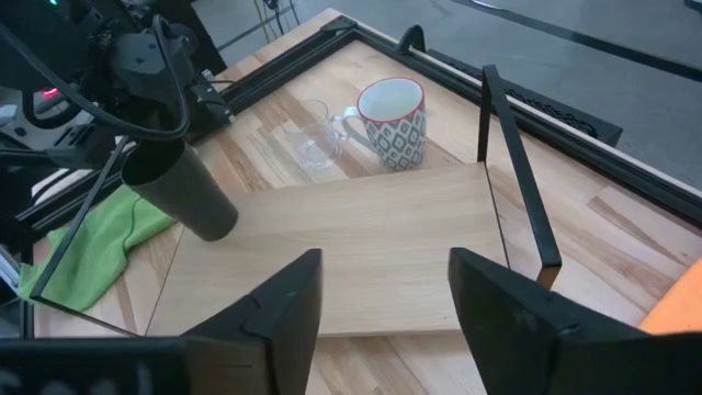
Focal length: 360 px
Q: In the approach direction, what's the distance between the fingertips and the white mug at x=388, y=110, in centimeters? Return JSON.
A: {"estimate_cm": 37.3}
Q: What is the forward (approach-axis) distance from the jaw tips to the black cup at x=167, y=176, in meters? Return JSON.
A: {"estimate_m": 0.248}
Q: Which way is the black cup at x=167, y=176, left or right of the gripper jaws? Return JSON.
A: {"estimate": "left"}
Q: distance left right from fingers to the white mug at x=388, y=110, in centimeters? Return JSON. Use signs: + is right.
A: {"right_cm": 3.5}
